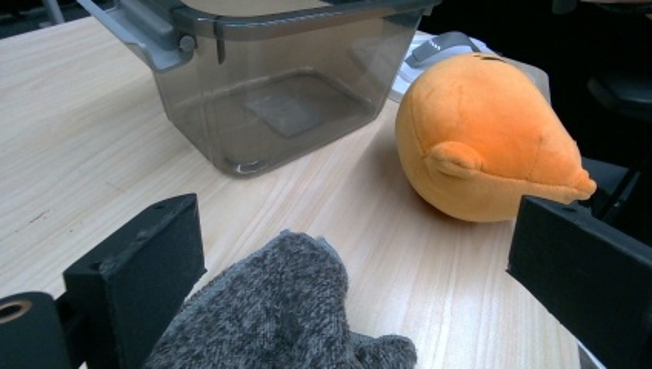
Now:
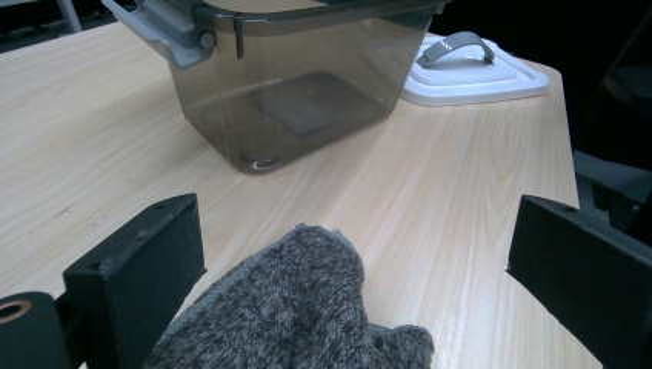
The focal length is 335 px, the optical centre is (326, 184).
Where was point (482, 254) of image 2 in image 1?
[466, 260]
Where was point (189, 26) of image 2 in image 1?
[169, 28]
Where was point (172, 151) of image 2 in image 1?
[154, 153]
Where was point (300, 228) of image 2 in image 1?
[284, 235]
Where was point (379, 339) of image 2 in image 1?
[361, 350]
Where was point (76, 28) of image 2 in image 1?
[57, 16]
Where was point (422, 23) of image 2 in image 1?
[411, 22]
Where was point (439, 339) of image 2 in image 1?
[422, 347]
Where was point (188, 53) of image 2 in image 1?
[167, 55]
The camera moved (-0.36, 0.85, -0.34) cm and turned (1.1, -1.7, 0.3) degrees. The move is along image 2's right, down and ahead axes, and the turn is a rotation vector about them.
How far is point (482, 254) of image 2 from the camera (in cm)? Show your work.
Match in image 1: (466, 260)
Lens distortion: small
Corrected for the turn = (466, 260) rotated by (-1.1, 1.7, -0.3) degrees = (479, 267)
Parallax in y = 267 − 254 = 13 px
Pixels from centre = 267 − 184 = 83 px
Depth = (focal length × move down − pixels from centre × move ahead) ÷ parallax = (335 × 0.85 − 83 × (-0.34)) ÷ 13 = (284.75 − (-28.22)) ÷ 13 = 312.97 ÷ 13 = 24.1 cm
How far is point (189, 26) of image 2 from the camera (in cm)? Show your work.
Match in image 1: (169, 28)
Lens distortion: small
Corrected for the turn = (169, 28) rotated by (-1.1, 1.7, -0.3) degrees = (181, 39)
Parallax in y = 39 − 26 = 13 px
Pixels from centre = 39 − 184 = -145 px
Depth = (focal length × move down − pixels from centre × move ahead) ÷ parallax = (335 × 0.85 − (-145) × (-0.34)) ÷ 13 = (284.75 − 49.3) ÷ 13 = 235.45 ÷ 13 = 18.1 cm
